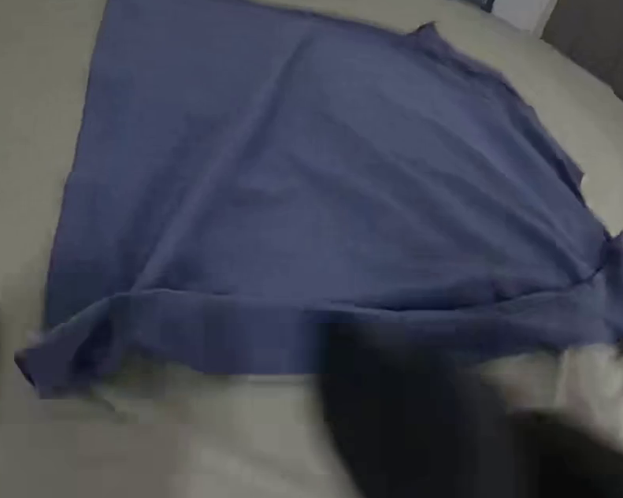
[INFO] range to the surface at 140,325 (inches): 8
[INFO] estimated 3D distance, the surface at 256,409 to the surface at 72,305 (inches): 4
[INFO] distance from camera to the surface at 72,305 (inches): 8
[INFO] Euclidean distance the surface at 326,79 to the surface at 517,29 (inches): 42
[INFO] which farther the surface at 39,48 or the surface at 256,409: surface at 39,48
[INFO] camera depth of the surface at 517,29 (inches): 47
[INFO] camera depth of the surface at 326,79 (inches): 17
